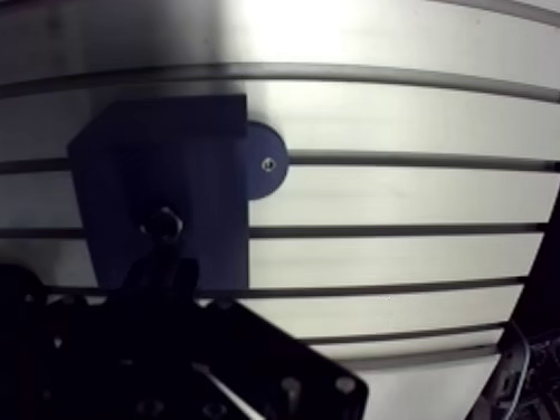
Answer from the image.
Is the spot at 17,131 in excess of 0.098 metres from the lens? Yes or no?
Yes
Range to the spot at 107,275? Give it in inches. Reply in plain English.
The spot at 107,275 sits 7.5 inches from the camera.
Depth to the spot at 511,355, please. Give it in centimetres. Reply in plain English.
In this image, the depth of the spot at 511,355 is roughly 34.7 centimetres.
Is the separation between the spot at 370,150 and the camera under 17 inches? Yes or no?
Yes
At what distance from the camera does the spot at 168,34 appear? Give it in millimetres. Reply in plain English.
From the lens, the spot at 168,34 is about 203 millimetres away.
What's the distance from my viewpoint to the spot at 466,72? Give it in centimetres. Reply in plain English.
The spot at 466,72 has a depth from the camera of 22.2 centimetres.
